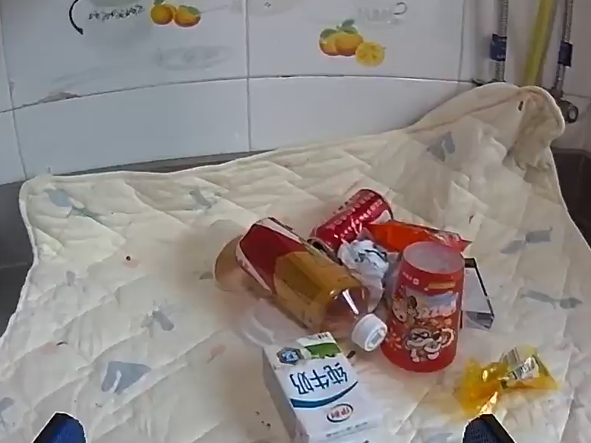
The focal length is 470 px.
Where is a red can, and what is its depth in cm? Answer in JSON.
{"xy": [424, 305], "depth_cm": 38.5}
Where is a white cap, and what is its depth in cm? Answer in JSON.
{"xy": [369, 332], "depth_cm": 40.0}
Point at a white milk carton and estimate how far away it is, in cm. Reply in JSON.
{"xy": [331, 418], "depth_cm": 33.6}
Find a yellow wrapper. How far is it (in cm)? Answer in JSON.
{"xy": [521, 370], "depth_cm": 35.3}
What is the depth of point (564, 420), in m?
0.36
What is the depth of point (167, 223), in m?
0.63
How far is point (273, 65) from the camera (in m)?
0.58
